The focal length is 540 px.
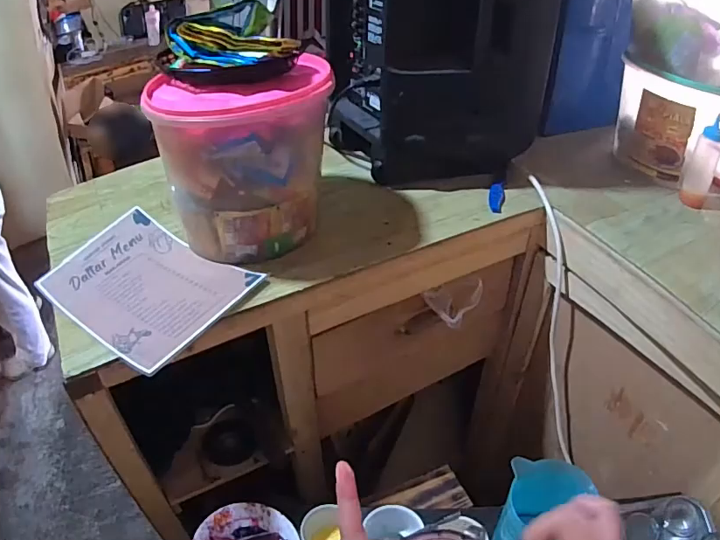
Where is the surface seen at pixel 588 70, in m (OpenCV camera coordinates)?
(0.537, -0.491, 1.156)

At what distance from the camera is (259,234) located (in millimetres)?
725

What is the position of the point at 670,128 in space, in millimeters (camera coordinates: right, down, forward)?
(588, -284, 888)

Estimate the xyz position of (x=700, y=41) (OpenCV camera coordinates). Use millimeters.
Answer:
(600, -429, 769)

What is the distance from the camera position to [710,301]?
2.238ft

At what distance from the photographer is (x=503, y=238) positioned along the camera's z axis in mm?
892

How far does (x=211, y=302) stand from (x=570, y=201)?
24.24 inches

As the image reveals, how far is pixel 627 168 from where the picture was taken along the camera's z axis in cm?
99.8

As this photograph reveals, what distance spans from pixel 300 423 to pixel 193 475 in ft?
0.691

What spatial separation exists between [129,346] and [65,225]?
1.238ft

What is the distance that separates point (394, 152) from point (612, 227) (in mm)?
385

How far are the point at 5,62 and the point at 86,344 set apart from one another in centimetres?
254.1

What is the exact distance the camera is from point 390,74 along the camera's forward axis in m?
0.787

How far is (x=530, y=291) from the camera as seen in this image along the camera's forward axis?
982 millimetres

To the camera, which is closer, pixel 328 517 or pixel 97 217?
pixel 328 517

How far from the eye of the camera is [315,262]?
0.753m

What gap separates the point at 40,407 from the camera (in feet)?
6.109

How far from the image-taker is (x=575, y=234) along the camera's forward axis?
831 mm

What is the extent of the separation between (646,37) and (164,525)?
1.261 m

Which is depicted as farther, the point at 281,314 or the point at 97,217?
the point at 97,217
